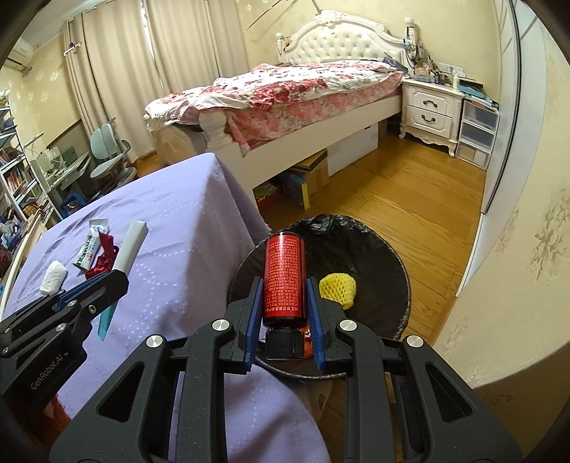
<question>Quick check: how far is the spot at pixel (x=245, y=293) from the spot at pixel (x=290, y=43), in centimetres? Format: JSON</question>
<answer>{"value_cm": 307.7}</answer>
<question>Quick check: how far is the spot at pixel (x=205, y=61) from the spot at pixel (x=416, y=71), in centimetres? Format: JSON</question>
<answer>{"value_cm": 258.9}</answer>
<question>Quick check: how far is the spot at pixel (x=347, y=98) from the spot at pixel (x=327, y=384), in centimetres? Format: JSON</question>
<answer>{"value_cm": 128.2}</answer>
